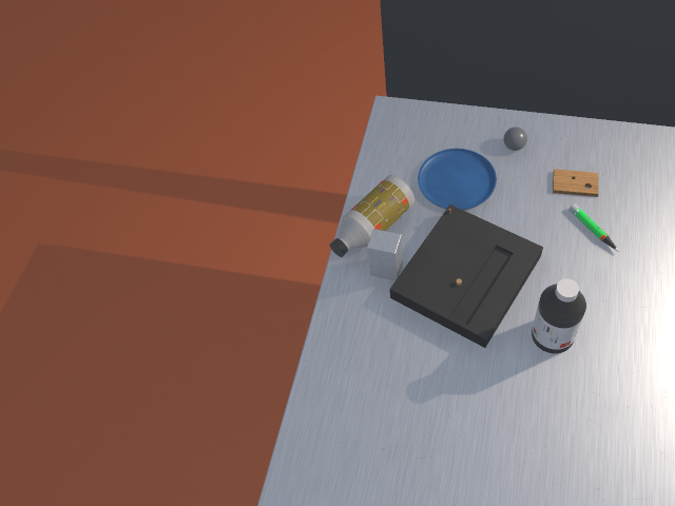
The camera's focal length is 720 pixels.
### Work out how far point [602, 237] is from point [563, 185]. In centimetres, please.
12

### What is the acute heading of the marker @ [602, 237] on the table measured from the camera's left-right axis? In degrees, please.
58

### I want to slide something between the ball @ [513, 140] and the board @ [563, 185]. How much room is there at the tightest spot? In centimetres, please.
7

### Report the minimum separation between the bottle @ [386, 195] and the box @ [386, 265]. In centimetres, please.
1

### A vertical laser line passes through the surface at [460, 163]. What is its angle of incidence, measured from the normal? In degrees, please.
0

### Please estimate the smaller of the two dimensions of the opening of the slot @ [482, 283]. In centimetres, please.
3

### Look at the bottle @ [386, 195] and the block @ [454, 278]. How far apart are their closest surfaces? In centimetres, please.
5

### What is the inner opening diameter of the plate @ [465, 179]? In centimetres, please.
13

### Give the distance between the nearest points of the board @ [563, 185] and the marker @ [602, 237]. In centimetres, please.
3

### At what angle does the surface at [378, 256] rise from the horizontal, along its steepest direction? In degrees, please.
90

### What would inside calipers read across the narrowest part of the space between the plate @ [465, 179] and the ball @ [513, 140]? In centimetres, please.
4

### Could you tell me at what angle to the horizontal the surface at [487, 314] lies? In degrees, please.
0

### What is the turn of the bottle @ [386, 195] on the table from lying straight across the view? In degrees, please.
46

